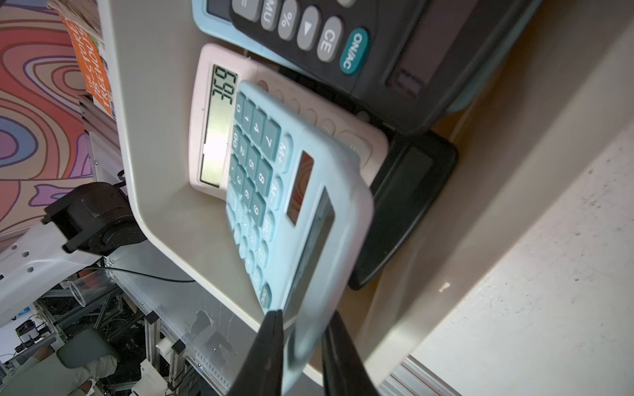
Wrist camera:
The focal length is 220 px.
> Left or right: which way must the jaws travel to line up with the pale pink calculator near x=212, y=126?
left
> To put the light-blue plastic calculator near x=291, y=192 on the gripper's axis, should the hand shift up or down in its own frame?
up
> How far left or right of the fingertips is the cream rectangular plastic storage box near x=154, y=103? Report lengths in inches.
left: 4.4 inches
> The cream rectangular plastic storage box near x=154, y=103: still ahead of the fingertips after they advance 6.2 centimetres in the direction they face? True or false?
true
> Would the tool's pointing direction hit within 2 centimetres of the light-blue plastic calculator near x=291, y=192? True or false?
false
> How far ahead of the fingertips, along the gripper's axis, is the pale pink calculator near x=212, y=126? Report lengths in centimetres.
12.0 centimetres
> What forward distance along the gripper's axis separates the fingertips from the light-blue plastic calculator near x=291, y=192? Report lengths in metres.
0.036 metres
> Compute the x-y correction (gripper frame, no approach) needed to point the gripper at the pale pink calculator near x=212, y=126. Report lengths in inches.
left: 3.0 inches / up: 2.2 inches
